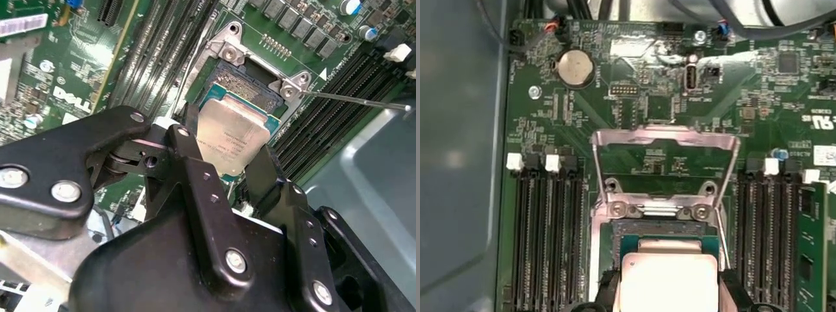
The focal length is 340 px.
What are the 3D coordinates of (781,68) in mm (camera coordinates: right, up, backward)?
(89, 51, -191)

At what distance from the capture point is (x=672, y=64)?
195 millimetres

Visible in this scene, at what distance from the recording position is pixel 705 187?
0.19 m

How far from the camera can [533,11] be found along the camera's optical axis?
213mm

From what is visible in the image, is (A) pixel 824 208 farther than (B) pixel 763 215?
No

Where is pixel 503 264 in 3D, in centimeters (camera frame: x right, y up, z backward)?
(-7.0, -6.0, -19.8)

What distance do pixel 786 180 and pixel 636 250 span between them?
0.09 metres

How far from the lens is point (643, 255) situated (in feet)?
0.50

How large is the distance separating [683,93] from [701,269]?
0.10 m

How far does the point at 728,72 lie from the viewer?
7.59 inches

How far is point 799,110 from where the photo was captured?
0.19 m

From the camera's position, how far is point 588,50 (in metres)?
0.20

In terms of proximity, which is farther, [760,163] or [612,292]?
[760,163]

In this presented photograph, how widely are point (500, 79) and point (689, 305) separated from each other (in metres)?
0.15

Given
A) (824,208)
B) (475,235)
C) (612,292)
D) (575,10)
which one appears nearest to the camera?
(612,292)

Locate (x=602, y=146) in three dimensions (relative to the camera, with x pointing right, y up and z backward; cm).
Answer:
(-1.4, 0.5, -19.5)

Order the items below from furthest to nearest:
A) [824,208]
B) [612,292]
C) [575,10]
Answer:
[575,10]
[824,208]
[612,292]

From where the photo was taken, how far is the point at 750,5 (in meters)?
0.20

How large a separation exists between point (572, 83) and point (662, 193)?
8.0 cm

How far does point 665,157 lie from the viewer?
19.4 centimetres

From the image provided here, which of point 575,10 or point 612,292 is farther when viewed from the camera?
point 575,10

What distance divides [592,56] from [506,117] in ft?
0.20

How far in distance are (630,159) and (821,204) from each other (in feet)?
0.33
